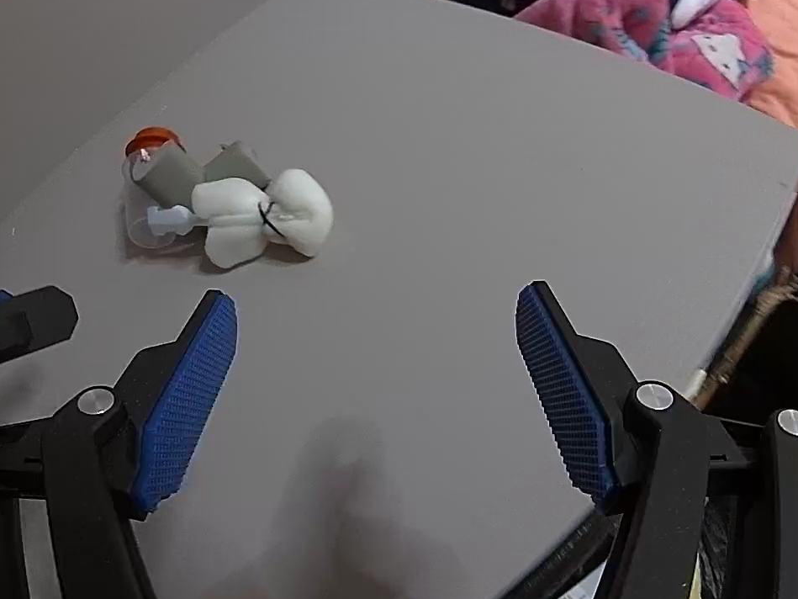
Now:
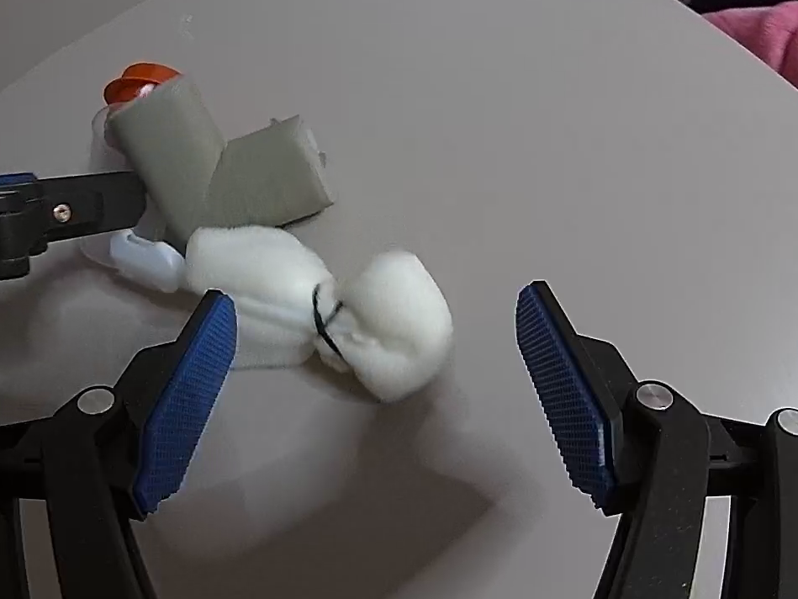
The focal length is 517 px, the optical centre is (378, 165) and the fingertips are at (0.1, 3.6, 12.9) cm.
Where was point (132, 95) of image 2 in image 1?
[141, 146]
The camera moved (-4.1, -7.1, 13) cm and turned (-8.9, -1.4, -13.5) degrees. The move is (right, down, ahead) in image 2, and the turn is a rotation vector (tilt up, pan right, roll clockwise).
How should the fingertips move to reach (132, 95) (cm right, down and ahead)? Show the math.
Same point in image 1: (141, 146)
Lens distortion: large, but it has little effect on this depth
With the camera's turn undone = (141, 146) rotated by (8.9, 1.4, 13.5) degrees = (171, 11)
Disparity in y = 11 - 95 = -84 px
Pixels from centre = 11 - 165 = -154 px
Depth = (focal length * move down - pixels from centre * move ahead) / disparity = (517 * (-7.1) - (-154) * 13) / (-84) = (-3670.7 - (-2002)) / (-84) = -1668.7 / (-84) = 19.9 cm
Right of the camera ≈ -10.4 cm
Down from the camera ≈ -3.0 cm
Offset = (right, down, depth) - fingertips = (-10.4, -3.0, 19.9) - (0.1, 3.6, 12.9) = (-10.5, -6.6, 7.0) cm
Between the fingers? no
